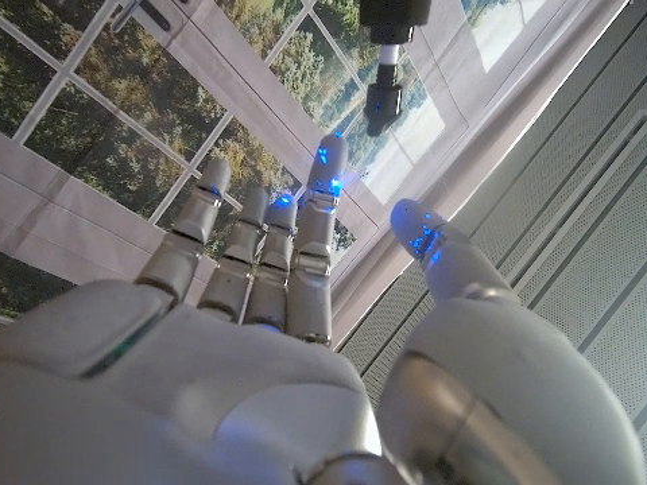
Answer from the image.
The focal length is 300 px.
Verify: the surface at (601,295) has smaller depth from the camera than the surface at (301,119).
Nope.
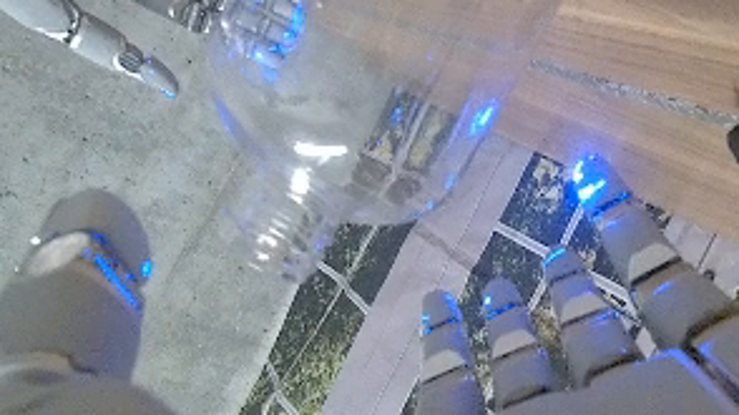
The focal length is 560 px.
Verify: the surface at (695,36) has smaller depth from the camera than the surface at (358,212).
Nope.
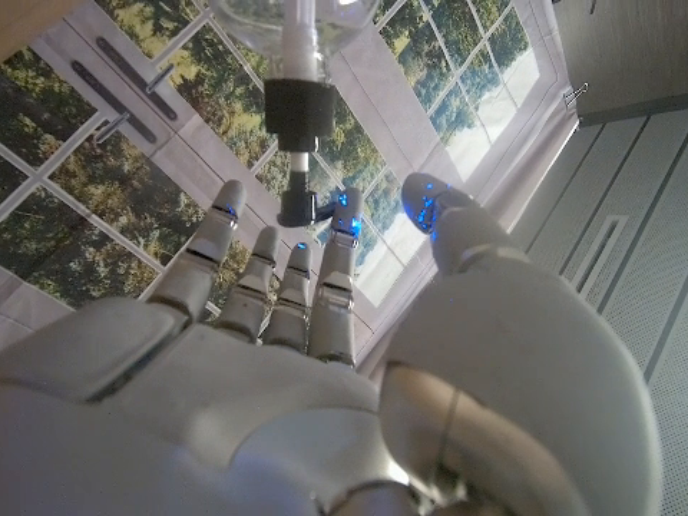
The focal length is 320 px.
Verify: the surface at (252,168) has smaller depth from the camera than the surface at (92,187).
Nope.
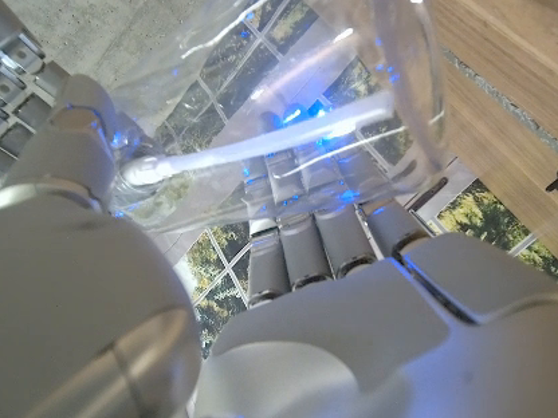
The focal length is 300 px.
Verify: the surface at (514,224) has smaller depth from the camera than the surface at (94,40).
Yep.
